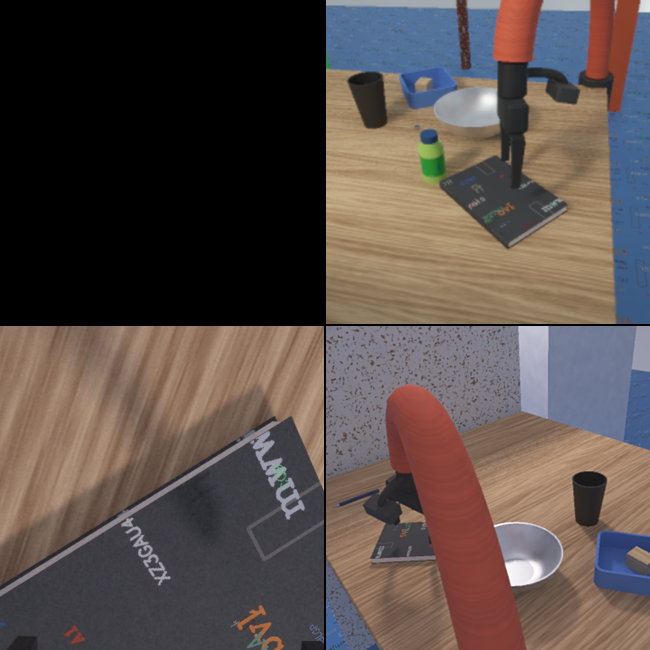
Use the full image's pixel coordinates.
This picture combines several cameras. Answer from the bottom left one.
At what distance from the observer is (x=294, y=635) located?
176 millimetres

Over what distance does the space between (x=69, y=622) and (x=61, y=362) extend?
106mm

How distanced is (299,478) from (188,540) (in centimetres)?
5.5

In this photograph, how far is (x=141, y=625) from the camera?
0.156 m

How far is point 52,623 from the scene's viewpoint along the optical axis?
14.7cm

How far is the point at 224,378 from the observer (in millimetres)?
158

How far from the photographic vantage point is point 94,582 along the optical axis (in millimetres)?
147

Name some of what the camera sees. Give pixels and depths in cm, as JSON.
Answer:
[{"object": "book", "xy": [177, 596], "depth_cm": 15.7}]

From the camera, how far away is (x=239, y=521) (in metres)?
0.157

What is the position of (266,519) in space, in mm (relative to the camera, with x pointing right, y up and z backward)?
(45, -14, -160)

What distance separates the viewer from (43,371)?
140 millimetres

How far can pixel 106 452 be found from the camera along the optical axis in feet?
0.499

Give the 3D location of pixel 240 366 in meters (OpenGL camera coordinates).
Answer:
(0.033, 0.052, -0.158)

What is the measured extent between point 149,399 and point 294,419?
68 millimetres
